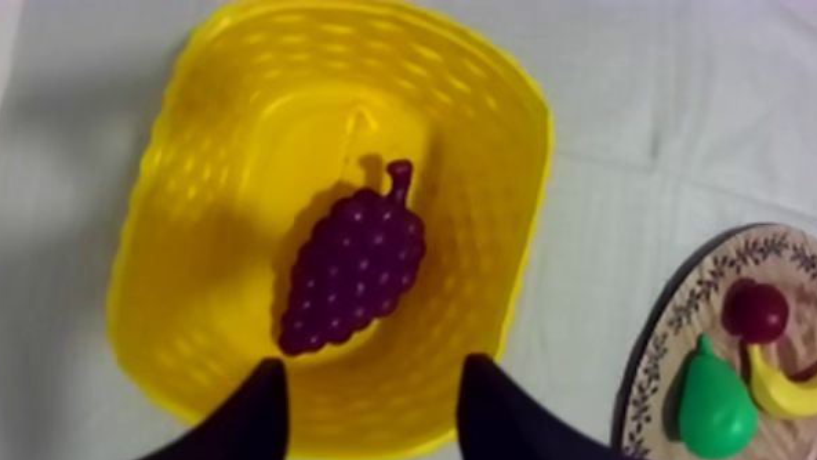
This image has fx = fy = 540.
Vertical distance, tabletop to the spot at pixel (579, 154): 0 millimeters.
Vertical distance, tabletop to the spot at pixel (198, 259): 29 millimeters.
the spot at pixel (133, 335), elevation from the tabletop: 105 millimeters.
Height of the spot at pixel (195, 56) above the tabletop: 108 millimeters.
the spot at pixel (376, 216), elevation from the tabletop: 49 millimeters.
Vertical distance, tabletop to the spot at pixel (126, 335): 111 millimeters.
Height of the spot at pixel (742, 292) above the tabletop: 16 millimeters.
